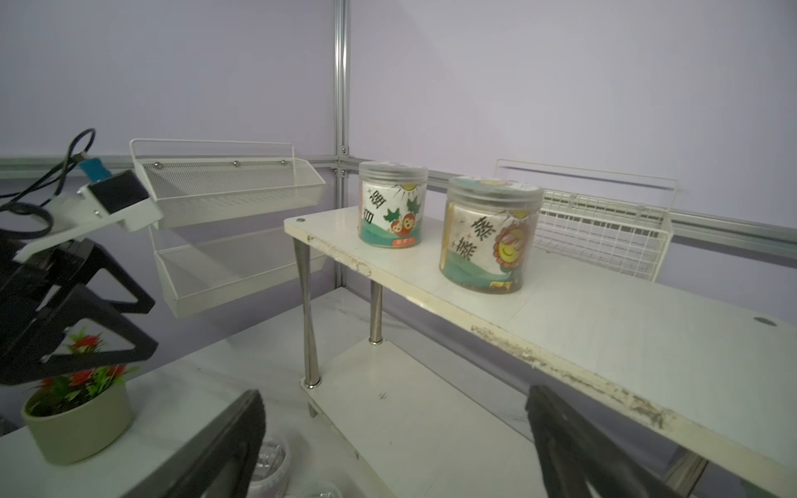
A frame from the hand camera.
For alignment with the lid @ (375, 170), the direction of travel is left.
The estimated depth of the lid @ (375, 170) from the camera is 0.307 m.
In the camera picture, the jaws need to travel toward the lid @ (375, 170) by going up.
